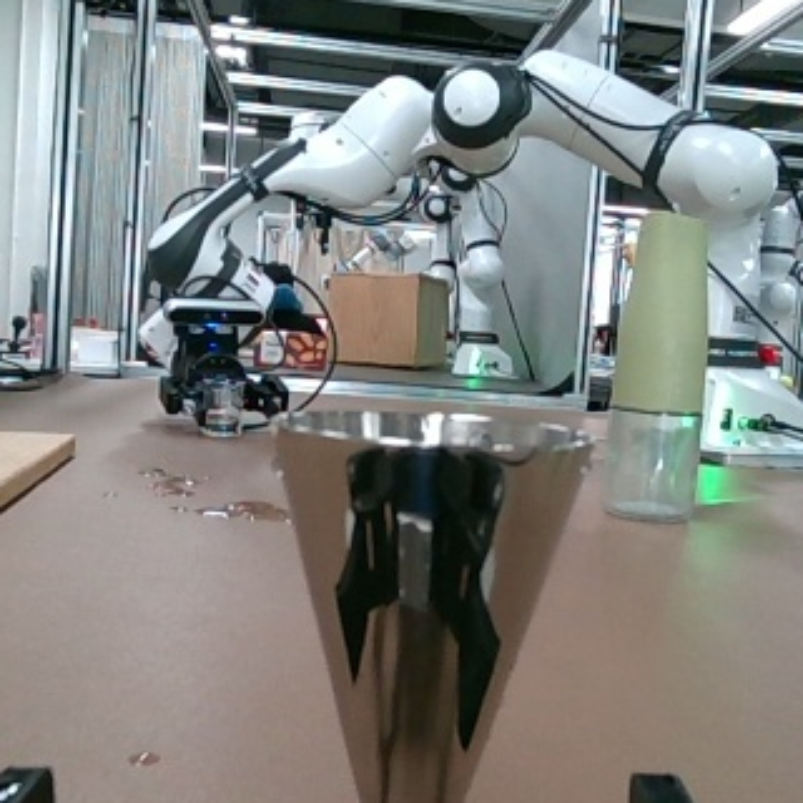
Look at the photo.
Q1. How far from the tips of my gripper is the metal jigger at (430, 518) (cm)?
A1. Estimated at 6.7cm.

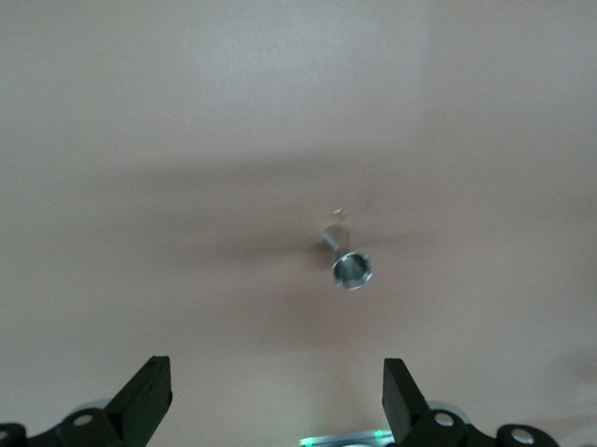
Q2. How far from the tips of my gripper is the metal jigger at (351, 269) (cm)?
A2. Estimated at 28.9cm.

